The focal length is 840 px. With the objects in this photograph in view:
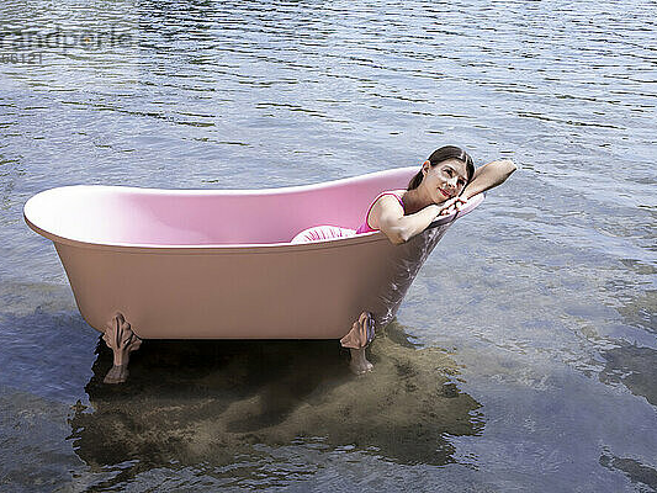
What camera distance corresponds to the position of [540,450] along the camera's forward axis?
2696mm

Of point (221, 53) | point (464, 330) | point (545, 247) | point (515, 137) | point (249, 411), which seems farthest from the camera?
point (221, 53)

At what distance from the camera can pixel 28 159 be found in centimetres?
577

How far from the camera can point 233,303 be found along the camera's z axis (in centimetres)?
296

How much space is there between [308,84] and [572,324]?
5236 mm

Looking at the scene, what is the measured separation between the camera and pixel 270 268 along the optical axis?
2.87 metres

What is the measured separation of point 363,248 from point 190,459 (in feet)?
2.94

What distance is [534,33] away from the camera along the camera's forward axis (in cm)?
1154

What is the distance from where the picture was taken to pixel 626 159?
584cm

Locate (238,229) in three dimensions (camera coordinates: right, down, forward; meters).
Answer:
(-0.39, -0.07, 3.62)

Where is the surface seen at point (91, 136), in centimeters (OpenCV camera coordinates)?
(-181, -85, 640)

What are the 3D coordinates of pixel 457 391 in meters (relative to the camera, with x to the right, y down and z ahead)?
(0.47, 0.52, 3.03)

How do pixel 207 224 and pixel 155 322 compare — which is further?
pixel 207 224

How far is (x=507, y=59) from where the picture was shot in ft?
31.2

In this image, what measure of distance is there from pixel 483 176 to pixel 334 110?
440 cm

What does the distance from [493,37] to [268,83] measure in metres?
4.11

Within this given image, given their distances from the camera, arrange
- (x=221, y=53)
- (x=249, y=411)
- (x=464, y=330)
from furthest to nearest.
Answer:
(x=221, y=53) > (x=464, y=330) > (x=249, y=411)

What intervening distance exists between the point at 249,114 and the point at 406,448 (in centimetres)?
490

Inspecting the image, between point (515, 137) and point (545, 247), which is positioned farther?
point (515, 137)

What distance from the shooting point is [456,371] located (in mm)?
3183

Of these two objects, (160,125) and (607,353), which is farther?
(160,125)

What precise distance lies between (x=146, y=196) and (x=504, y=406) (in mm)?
1697

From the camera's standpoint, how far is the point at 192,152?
605 cm
